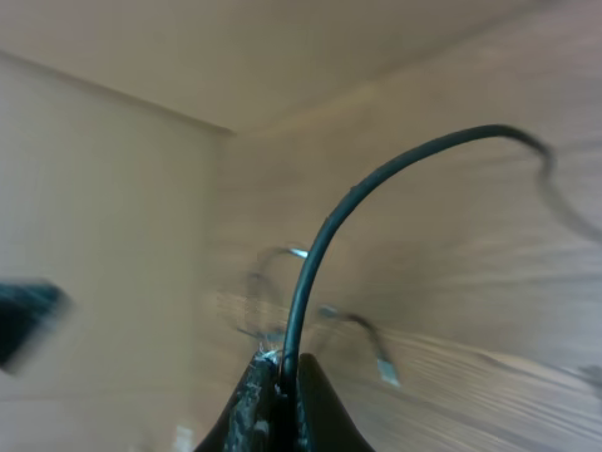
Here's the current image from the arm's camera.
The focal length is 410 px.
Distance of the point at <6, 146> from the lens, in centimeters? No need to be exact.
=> About 75cm.
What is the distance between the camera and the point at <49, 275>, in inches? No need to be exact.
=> The camera is 31in from the point at <49, 275>.
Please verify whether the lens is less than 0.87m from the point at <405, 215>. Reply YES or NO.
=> YES
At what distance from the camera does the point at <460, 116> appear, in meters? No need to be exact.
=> Roughly 0.50m from the viewpoint.
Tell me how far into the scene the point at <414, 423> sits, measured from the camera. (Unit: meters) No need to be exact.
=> 0.48m, roughly.
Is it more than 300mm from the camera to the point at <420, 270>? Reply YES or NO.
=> YES
